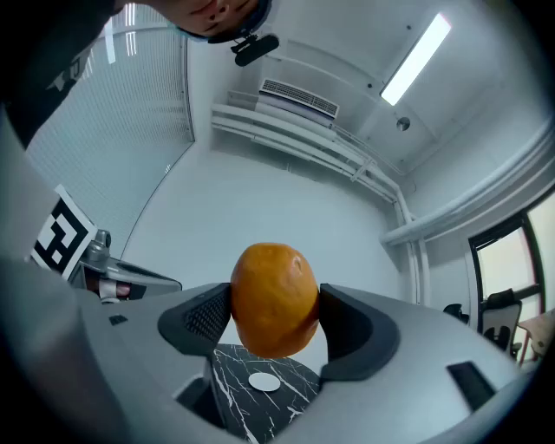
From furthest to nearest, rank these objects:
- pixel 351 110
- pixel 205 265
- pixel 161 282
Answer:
pixel 351 110, pixel 205 265, pixel 161 282

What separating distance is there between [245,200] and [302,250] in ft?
2.570

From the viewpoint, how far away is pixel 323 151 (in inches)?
60.30

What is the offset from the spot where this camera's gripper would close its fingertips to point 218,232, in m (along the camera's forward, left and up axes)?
(1.030, 0.539, -0.067)

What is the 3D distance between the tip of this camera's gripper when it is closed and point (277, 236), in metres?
1.190

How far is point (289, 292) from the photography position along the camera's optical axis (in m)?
0.066

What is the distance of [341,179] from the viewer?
2.019 meters

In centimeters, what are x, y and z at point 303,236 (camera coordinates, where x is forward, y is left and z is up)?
(137.2, -27.0, -17.6)

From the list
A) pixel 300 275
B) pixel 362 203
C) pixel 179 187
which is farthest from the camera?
pixel 362 203

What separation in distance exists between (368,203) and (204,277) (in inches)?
98.98

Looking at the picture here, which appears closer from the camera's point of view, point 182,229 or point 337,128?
point 182,229

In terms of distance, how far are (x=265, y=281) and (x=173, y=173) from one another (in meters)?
1.465

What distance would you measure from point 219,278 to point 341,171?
75.47 inches

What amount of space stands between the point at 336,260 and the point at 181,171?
192.7 centimetres

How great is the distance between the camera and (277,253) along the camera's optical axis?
79 millimetres

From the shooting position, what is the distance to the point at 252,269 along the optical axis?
2.82 inches

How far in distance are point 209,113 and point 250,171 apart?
2.850ft

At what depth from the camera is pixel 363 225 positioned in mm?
1731

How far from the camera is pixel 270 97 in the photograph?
3.729 ft

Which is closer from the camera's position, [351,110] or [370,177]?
[351,110]

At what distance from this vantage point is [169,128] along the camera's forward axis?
761mm

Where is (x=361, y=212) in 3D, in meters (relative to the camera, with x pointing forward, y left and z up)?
(1.834, -1.296, 0.120)

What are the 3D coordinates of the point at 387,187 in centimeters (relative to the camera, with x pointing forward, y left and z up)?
(178.6, -183.1, 53.7)

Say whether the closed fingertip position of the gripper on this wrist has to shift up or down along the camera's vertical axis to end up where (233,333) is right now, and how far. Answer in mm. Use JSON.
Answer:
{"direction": "down", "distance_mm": 840}

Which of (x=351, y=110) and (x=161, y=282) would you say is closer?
(x=161, y=282)

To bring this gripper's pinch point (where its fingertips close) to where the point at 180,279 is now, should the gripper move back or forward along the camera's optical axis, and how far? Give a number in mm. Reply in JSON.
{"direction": "forward", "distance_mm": 746}

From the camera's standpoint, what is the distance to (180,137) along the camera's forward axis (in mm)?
950
